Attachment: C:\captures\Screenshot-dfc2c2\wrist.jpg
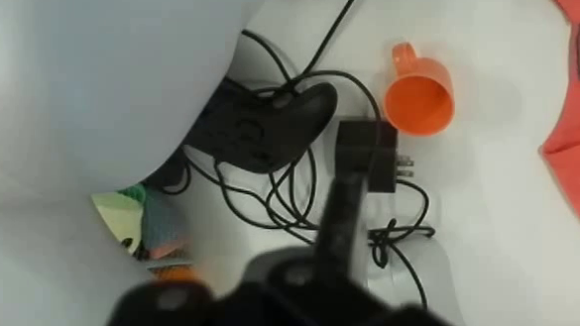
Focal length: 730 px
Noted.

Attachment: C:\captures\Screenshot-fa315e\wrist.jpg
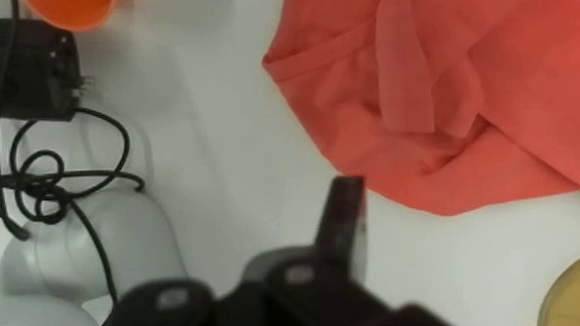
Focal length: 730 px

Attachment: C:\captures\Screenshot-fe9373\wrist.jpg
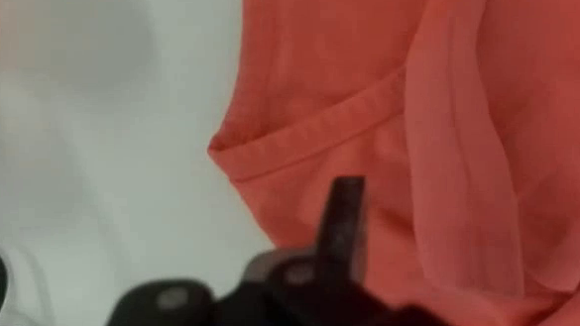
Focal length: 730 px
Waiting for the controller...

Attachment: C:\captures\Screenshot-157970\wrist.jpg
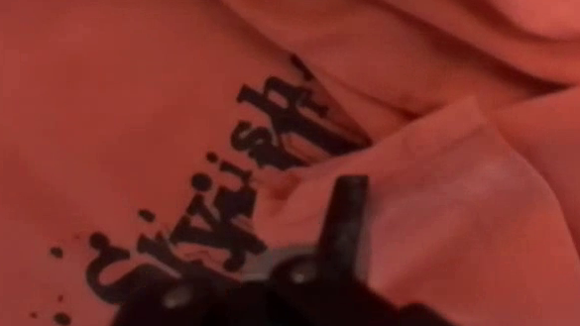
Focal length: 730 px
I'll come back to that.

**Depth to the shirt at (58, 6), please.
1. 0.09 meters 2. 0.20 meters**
2. 0.20 meters

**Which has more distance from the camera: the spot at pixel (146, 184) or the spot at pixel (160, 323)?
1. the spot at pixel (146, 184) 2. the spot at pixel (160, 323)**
1. the spot at pixel (146, 184)

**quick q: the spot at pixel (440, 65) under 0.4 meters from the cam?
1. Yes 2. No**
1. Yes

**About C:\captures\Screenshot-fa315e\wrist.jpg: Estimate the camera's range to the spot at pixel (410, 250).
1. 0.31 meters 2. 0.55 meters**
2. 0.55 meters

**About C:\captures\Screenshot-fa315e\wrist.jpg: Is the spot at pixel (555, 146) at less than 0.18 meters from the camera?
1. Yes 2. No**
2. No

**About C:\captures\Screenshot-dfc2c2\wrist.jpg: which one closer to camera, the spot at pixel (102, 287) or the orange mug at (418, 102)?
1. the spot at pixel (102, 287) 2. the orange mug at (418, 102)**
1. the spot at pixel (102, 287)

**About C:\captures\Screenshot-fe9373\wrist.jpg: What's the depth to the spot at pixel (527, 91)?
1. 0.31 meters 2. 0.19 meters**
2. 0.19 meters

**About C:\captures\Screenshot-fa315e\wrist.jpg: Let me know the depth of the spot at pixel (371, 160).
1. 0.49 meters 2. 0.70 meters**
1. 0.49 meters

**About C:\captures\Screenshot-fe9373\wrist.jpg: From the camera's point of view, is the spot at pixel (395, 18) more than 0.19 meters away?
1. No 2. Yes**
2. Yes

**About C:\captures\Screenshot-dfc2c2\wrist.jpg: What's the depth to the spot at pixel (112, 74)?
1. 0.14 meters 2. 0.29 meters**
2. 0.29 meters

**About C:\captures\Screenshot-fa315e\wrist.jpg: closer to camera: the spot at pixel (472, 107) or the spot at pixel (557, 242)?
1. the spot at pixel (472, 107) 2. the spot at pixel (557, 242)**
1. the spot at pixel (472, 107)

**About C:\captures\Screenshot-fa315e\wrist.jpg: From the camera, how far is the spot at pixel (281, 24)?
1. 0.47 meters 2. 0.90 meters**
1. 0.47 meters

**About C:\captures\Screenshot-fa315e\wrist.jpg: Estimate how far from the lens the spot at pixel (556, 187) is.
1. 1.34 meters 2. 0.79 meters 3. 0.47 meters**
3. 0.47 meters

